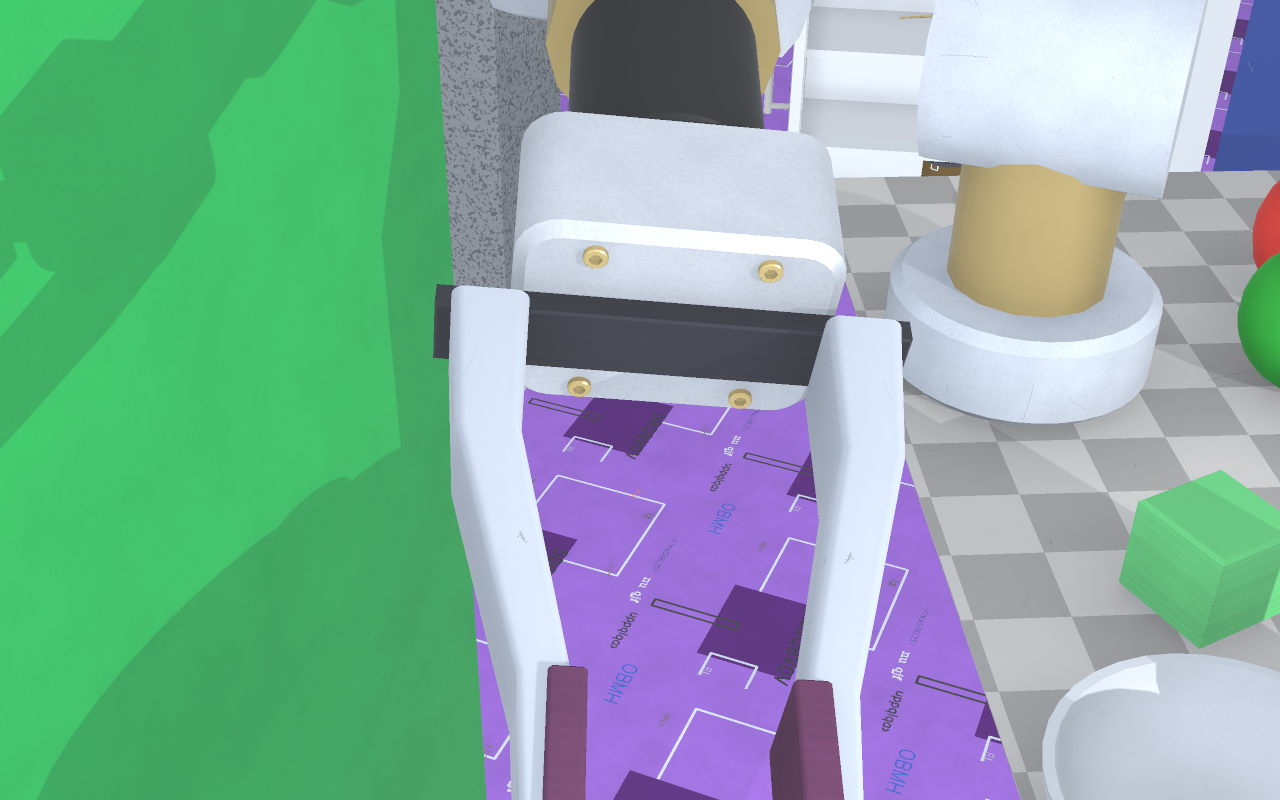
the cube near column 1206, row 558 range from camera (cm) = 44.1
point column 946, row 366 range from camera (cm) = 54.4
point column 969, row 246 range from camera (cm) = 54.4
